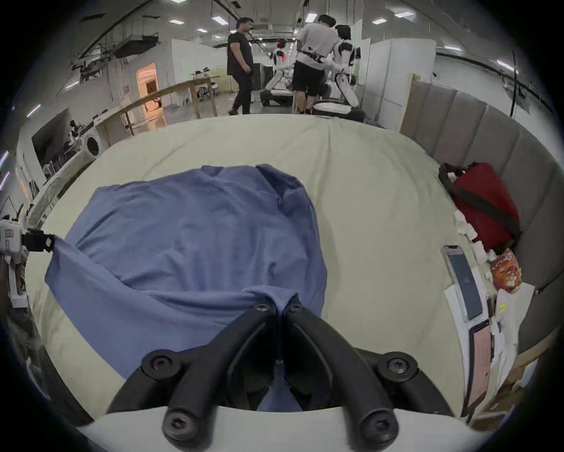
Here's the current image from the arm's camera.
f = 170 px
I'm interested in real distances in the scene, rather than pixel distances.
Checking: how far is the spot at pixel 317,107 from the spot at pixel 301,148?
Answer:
The Euclidean distance from the spot at pixel 317,107 to the spot at pixel 301,148 measures 196.6 cm.
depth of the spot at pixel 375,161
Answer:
From the lens, the spot at pixel 375,161 is about 37.9 cm away.
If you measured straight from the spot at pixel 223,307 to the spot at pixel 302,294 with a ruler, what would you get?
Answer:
The direct distance between the spot at pixel 223,307 and the spot at pixel 302,294 works out to 7.6 cm.
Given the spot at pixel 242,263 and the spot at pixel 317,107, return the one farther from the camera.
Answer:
In terms of distance to the camera, between the spot at pixel 242,263 and the spot at pixel 317,107 the larger belongs to the spot at pixel 317,107.
